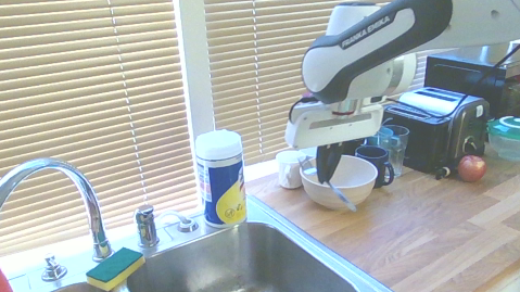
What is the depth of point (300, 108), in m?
0.76
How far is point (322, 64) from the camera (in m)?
0.60
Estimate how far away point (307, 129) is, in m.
0.78
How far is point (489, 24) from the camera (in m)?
0.45
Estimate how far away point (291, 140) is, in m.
0.78
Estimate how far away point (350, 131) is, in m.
0.82
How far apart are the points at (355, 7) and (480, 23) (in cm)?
26.1
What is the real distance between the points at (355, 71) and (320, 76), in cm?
5.9
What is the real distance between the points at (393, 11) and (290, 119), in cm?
29.7
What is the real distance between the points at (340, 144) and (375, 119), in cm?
8.2
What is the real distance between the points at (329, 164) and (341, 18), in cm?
28.9
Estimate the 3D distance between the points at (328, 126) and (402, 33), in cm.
30.9
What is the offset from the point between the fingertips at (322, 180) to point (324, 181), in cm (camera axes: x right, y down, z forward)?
0.0, 0.2, -1.4
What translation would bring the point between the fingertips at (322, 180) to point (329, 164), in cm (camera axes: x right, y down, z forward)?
0.8, -3.4, -2.8
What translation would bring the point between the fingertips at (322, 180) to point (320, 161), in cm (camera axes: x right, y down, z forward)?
-1.1, -4.0, -3.7
